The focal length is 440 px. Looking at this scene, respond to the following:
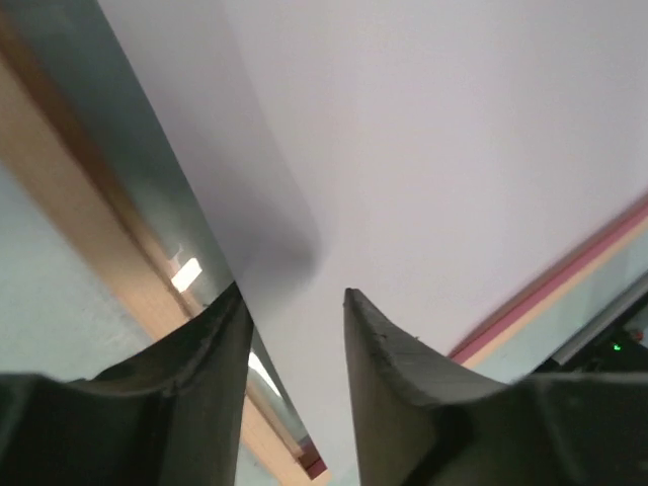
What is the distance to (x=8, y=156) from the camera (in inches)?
4.15

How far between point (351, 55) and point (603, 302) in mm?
425

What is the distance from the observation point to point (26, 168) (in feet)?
0.36

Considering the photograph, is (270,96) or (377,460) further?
(270,96)

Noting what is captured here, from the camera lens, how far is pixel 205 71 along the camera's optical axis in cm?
13.4

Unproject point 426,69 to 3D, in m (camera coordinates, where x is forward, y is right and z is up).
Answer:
(0.184, 0.043, 0.073)

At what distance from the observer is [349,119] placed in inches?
6.86

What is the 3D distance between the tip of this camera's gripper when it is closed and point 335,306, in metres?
0.07

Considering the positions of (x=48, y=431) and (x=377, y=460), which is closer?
(x=48, y=431)

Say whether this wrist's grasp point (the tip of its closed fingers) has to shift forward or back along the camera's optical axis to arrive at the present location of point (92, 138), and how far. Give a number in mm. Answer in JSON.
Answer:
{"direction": "back", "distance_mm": 20}

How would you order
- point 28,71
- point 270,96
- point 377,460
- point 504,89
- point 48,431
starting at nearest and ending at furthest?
point 48,431
point 377,460
point 28,71
point 270,96
point 504,89

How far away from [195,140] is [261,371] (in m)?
0.13

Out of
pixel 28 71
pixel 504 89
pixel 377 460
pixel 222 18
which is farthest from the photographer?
pixel 504 89

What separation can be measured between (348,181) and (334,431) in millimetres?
164

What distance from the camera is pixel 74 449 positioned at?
0.04 meters

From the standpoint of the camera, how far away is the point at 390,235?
0.718ft

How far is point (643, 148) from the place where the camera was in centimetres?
32.0

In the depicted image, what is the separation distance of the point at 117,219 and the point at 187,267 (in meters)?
0.04

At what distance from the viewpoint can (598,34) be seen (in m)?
0.23

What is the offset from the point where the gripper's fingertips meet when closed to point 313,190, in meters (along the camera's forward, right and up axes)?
(0.031, 0.005, 0.040)

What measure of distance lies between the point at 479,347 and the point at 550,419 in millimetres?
295

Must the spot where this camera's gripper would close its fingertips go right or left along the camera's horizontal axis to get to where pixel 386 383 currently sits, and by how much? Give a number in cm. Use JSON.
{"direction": "right", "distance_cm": 2.0}

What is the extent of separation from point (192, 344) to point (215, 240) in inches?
3.24

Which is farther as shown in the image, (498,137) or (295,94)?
(498,137)

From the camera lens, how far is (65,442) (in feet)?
0.12

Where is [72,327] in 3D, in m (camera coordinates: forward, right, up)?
(0.154, -0.092, -0.031)

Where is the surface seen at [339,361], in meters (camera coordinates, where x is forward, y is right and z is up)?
(0.244, 0.008, -0.066)
